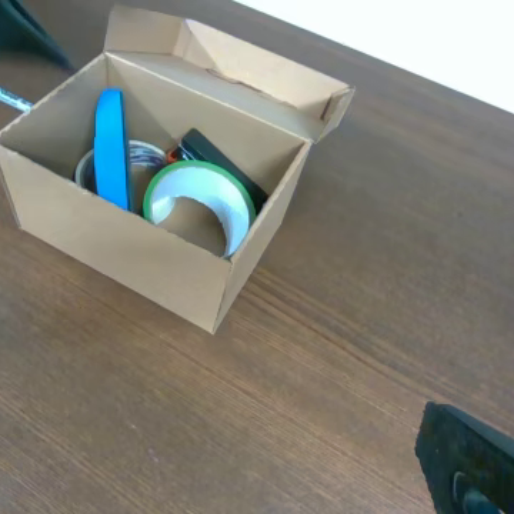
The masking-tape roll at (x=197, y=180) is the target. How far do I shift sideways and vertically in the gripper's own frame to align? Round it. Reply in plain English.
In the gripper's own frame, pointing the fingers straight at the masking-tape roll at (x=197, y=180) calls for a shift of 1 centimeter left and 3 centimeters down.
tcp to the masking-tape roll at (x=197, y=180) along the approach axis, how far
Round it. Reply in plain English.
Along the gripper's pointing direction, the masking-tape roll at (x=197, y=180) lies ahead of the fingertips by 29 centimeters.
